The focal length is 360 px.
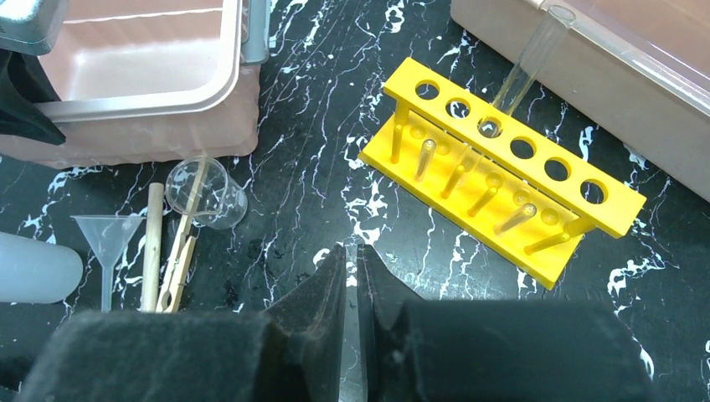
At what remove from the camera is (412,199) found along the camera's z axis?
386 mm

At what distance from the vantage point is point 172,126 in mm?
301

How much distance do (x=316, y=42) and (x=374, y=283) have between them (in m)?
0.427

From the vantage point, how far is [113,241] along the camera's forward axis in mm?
384

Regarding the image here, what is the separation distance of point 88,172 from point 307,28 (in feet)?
1.029

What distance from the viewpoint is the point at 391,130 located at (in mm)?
398

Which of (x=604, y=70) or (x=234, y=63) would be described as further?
(x=604, y=70)

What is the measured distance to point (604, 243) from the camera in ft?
1.188

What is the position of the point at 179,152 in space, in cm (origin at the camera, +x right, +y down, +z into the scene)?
(-17.7, -5.2, 36.4)

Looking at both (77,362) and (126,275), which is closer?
(77,362)

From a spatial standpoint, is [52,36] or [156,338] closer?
[156,338]

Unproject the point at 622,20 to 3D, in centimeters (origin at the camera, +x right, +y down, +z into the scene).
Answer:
(21.9, -15.1, 29.5)

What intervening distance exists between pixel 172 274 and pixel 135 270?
0.047m

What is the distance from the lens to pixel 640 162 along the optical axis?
0.386 m

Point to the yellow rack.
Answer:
(502, 180)

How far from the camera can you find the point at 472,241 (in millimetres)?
370

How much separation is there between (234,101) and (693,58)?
359mm

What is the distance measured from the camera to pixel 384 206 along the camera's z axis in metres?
0.385
